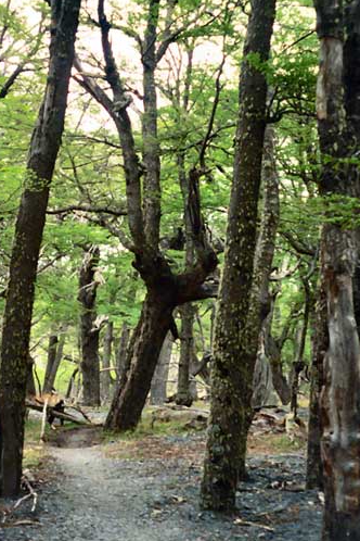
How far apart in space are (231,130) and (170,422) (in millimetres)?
8257

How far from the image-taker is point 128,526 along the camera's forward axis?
7821 millimetres

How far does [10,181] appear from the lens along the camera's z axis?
10.1 meters

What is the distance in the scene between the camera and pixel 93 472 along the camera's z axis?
1132 cm

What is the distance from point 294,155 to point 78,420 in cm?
1023

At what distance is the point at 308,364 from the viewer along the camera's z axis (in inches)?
1009

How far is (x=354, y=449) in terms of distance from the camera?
4264 mm

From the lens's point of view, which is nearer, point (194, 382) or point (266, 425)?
point (266, 425)

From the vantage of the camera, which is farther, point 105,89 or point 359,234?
point 105,89

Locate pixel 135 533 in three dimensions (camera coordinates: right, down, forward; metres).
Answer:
(-0.54, 3.10, 7.45)

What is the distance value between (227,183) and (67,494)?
9124 mm

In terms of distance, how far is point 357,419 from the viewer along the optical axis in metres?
4.28

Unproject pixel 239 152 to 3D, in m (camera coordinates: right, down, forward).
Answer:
(0.79, -1.57, 8.14)

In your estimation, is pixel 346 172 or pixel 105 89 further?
pixel 105 89

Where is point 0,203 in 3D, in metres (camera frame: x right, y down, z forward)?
(-3.12, -1.16, 10.48)

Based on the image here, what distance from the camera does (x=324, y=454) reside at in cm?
436

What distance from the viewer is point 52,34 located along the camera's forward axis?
8.66 metres

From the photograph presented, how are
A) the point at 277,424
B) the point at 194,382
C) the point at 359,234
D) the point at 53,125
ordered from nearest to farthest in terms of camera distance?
1. the point at 359,234
2. the point at 53,125
3. the point at 277,424
4. the point at 194,382

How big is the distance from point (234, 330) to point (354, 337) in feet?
12.4

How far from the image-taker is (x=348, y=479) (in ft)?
14.1

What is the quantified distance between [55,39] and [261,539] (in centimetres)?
698

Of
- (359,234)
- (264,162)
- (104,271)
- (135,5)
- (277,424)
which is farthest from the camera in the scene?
(104,271)

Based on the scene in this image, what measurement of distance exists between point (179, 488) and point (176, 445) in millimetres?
4355
